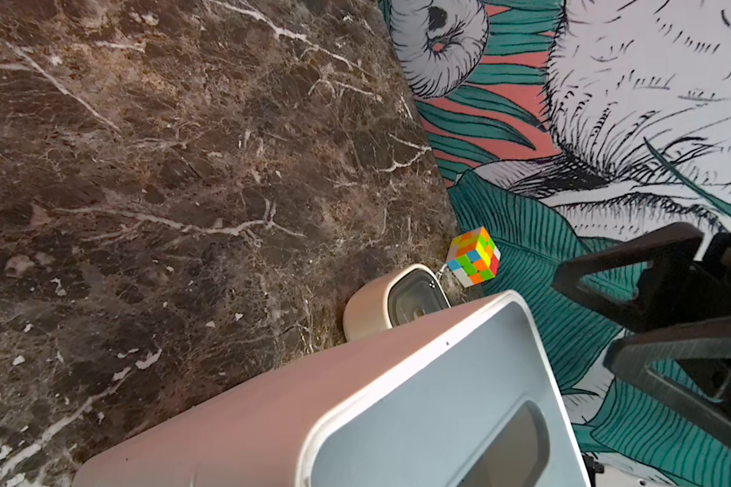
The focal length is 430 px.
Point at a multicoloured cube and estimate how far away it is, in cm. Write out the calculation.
Location: (472, 256)
Edges: (461, 234), (484, 280)
Span in pixels = √((484 − 461)² + (280 − 234)²) = 51 px
True span ≈ 7.6 cm
Distance = focal length × true span ÷ span in pixels = 430 × 7.6 ÷ 51 = 64.1 cm
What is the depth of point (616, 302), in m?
0.237
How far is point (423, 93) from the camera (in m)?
0.802
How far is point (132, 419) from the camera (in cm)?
30.3
